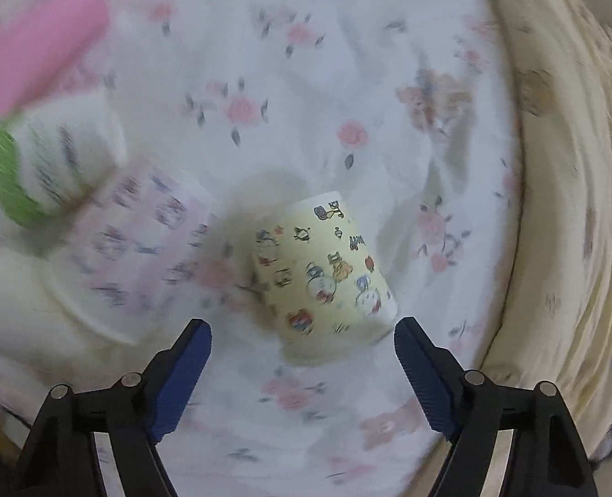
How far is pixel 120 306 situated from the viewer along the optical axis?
0.293 ft

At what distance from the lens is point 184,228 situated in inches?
4.12

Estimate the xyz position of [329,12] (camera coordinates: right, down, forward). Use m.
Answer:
(0.019, -0.180, 0.157)

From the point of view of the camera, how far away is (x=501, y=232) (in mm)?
204

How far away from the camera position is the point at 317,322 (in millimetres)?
119

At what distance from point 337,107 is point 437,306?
16.0 cm

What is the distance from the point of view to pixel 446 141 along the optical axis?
191mm

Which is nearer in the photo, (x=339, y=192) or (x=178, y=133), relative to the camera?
(x=178, y=133)

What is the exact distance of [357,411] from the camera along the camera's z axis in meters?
0.186

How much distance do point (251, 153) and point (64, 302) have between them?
128 mm

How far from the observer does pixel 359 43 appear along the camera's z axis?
16.7cm

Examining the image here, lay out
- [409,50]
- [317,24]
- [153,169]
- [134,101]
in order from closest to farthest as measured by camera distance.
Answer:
[153,169], [134,101], [317,24], [409,50]

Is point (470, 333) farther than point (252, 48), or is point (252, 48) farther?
point (470, 333)

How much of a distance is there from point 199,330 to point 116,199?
0.204ft

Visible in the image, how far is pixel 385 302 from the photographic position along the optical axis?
0.426 ft

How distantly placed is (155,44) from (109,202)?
0.406 feet

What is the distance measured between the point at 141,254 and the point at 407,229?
162 mm

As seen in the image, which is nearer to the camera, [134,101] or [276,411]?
[134,101]

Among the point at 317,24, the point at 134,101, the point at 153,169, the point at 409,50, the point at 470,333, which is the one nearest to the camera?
the point at 153,169

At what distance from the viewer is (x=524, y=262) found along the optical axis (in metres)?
0.196

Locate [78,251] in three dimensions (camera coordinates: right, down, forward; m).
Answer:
(-0.087, 0.001, 0.082)

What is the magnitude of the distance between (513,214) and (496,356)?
0.131 metres

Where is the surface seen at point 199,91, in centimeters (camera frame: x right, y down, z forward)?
(-6.4, -9.5, 14.2)
